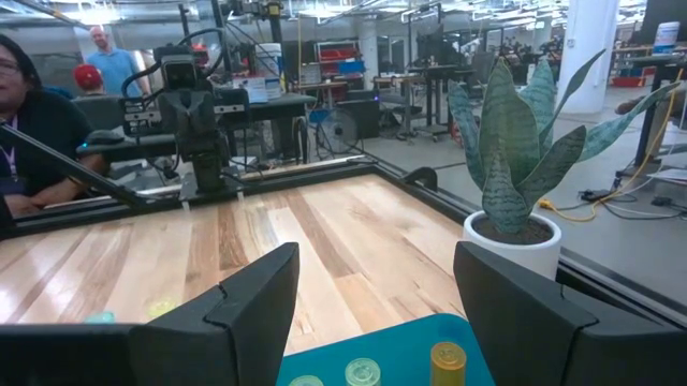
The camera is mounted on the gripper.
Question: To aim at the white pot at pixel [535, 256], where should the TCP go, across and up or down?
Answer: 17.1 centimetres right / 11.6 centimetres down

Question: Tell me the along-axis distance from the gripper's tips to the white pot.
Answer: 19.2 centimetres

